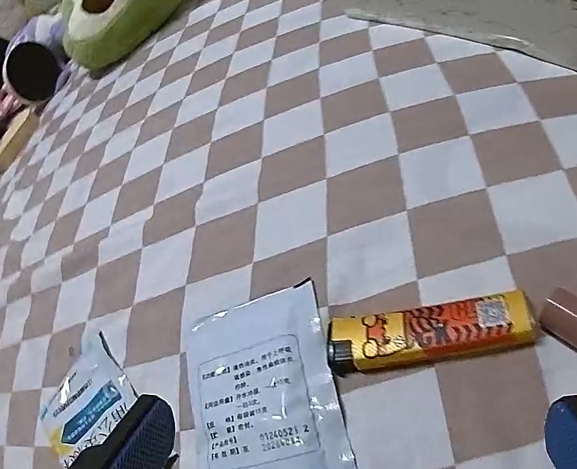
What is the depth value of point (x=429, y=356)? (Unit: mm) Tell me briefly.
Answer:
Point (x=429, y=356) sits 151 mm from the camera.
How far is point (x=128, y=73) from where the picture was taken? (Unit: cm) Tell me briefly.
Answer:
The camera sees point (x=128, y=73) at a depth of 44.3 cm.
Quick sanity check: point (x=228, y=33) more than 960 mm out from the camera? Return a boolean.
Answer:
False
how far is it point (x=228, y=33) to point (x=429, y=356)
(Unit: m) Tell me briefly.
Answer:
From point (x=228, y=33) to point (x=429, y=356) it is 0.361 m.
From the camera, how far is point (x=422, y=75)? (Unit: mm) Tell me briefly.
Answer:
Along the camera's viewing axis, point (x=422, y=75) is 254 mm out.
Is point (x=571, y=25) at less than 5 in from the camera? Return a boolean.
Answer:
False
